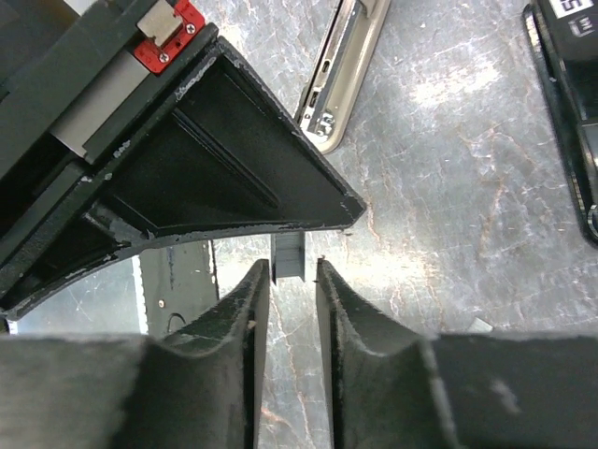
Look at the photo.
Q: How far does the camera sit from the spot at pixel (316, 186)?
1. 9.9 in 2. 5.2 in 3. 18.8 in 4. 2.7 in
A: 2. 5.2 in
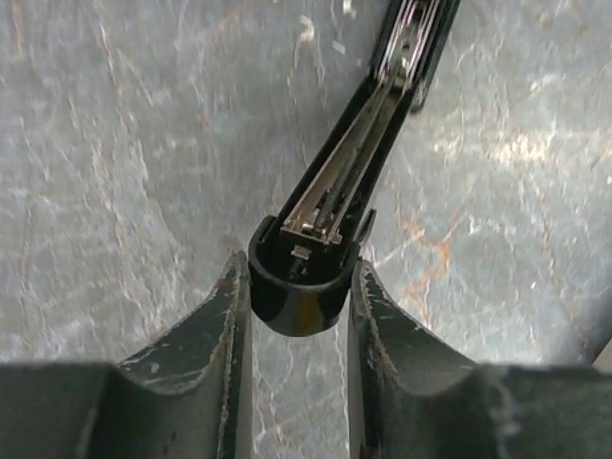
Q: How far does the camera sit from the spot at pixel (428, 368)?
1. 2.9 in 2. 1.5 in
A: 1. 2.9 in
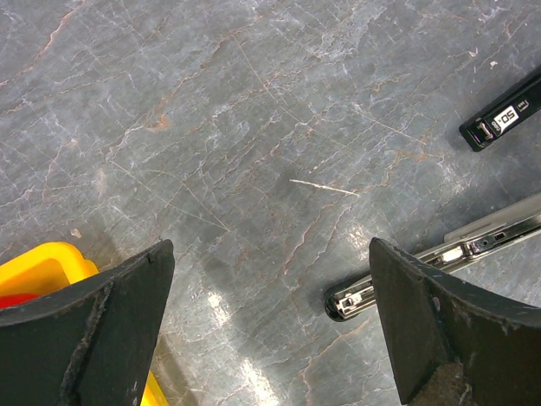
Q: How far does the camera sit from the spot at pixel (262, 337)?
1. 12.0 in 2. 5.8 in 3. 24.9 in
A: 1. 12.0 in
